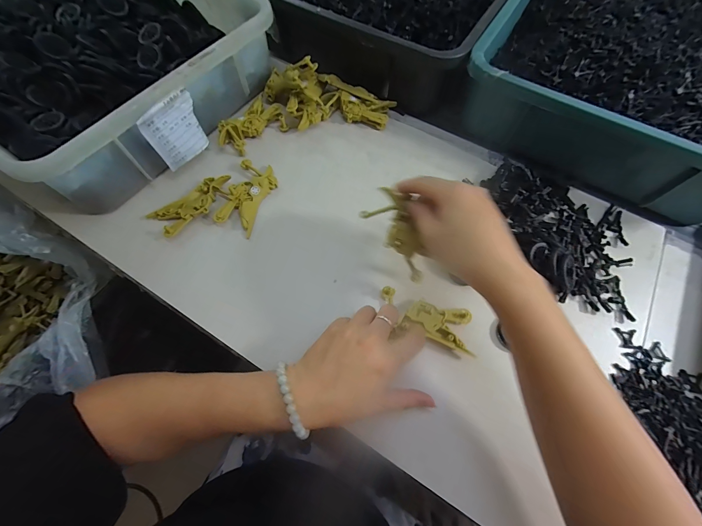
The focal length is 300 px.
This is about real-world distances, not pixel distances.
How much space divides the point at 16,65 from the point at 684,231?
34.10 inches

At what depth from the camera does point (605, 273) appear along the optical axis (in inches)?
13.74

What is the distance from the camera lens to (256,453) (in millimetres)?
422

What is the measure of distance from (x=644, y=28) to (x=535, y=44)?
150 millimetres

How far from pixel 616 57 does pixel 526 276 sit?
41.1cm

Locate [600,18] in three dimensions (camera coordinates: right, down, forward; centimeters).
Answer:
(35.7, -35.1, 43.3)

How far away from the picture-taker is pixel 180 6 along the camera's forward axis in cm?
46.3

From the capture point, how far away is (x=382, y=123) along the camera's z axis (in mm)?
432

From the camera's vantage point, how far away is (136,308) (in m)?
0.53

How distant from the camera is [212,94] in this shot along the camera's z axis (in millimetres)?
393

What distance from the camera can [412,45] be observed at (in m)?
0.37

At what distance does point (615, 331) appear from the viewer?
32.4 cm

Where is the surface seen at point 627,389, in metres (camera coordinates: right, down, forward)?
(0.271, 0.124, 0.296)

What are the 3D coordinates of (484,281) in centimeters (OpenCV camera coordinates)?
(9.9, 1.4, 22.5)

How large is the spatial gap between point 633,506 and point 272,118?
0.52m

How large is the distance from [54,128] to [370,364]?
0.46 metres

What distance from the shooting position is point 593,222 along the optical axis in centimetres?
37.9

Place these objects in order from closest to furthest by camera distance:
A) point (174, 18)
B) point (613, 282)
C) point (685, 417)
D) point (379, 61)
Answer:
1. point (685, 417)
2. point (613, 282)
3. point (379, 61)
4. point (174, 18)

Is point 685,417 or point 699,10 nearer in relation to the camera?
point 685,417

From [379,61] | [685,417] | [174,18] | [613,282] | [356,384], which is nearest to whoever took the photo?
[356,384]

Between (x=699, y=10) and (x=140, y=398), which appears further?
(x=699, y=10)

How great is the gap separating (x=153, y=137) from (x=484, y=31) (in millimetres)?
417

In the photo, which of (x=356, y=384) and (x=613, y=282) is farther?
(x=613, y=282)
